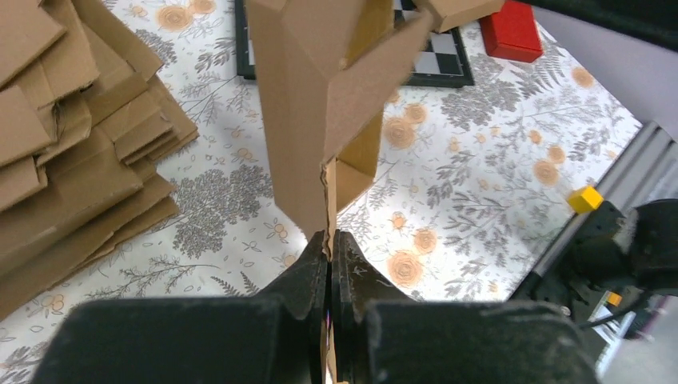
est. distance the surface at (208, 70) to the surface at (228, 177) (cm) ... 13.9
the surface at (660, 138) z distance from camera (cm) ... 55.6
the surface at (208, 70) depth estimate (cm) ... 40.9
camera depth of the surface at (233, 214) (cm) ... 36.0
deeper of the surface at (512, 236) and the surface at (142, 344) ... surface at (512, 236)
